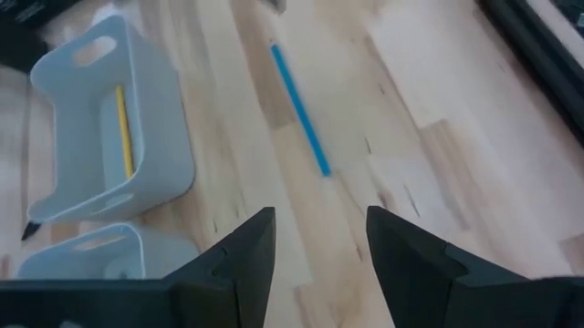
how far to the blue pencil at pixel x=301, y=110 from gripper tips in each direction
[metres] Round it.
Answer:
0.00 metres to the left / 0.00 metres up / 0.20 metres forward
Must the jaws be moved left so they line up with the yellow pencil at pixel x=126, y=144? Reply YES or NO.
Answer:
YES
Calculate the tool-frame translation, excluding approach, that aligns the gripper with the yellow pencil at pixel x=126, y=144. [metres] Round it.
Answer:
0.21 metres to the left / 0.04 metres down
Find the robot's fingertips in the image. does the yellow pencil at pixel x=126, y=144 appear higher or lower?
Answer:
Higher
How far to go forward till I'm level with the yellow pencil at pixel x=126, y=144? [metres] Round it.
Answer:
Approx. 0.24 metres
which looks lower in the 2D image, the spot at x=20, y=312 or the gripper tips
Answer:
The spot at x=20, y=312
